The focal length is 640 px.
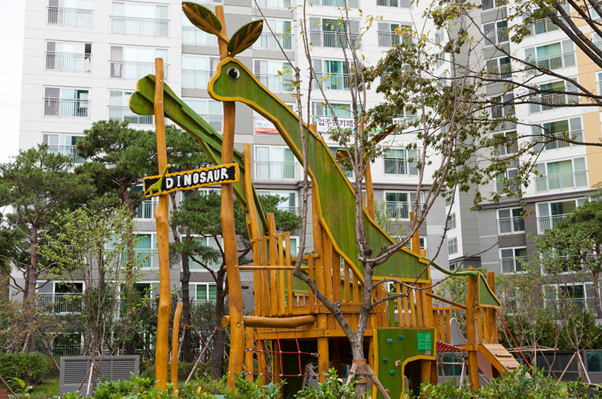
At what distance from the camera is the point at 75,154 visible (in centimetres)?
2973

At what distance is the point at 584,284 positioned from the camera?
106 ft

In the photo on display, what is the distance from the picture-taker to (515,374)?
7377 mm

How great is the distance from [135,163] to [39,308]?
5903mm

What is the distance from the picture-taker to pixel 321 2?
33547 mm

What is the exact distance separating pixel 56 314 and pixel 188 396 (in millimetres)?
20087

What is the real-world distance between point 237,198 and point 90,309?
9493 mm

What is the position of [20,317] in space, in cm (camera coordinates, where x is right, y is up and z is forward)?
(-802, -338, 1822)

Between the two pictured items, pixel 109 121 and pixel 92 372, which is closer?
pixel 92 372

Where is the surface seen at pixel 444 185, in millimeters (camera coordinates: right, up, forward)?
(7333, 693, 32712)

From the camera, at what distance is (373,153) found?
34.0 ft

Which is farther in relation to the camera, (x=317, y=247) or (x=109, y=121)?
(x=109, y=121)

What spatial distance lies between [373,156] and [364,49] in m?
23.7

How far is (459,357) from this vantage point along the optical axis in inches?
853

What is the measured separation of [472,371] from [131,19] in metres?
26.1

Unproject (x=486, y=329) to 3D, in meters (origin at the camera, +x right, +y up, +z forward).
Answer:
(3.25, -2.28, 11.20)

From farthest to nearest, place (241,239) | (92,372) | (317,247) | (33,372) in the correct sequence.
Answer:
(241,239) → (33,372) → (92,372) → (317,247)

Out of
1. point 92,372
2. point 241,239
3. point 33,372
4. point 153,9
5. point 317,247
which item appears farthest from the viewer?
point 153,9

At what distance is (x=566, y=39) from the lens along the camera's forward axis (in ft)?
113

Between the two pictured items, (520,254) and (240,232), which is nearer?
(240,232)

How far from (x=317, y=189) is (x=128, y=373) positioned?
38.7 ft

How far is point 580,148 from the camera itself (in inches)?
1294

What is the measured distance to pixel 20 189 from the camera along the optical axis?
74.6 ft
